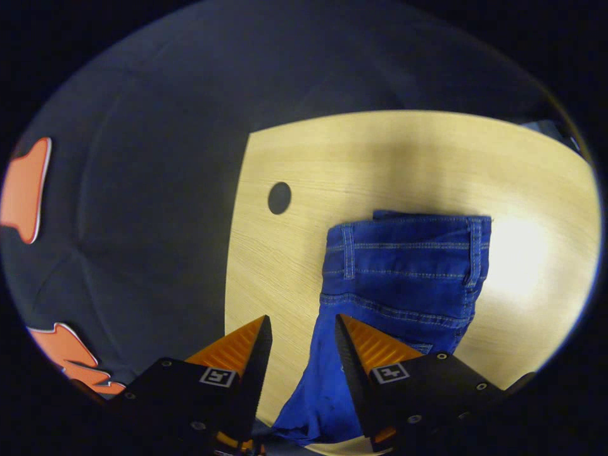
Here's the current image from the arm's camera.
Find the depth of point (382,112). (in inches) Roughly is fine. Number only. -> 8
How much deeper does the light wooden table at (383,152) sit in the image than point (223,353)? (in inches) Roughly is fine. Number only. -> 5
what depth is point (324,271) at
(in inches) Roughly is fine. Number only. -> 10
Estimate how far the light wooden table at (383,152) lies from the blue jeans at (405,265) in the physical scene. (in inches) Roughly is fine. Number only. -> 6
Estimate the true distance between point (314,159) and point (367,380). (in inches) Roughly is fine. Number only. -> 12
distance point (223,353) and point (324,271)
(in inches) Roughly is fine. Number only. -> 7
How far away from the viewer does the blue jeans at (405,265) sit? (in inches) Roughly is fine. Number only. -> 7
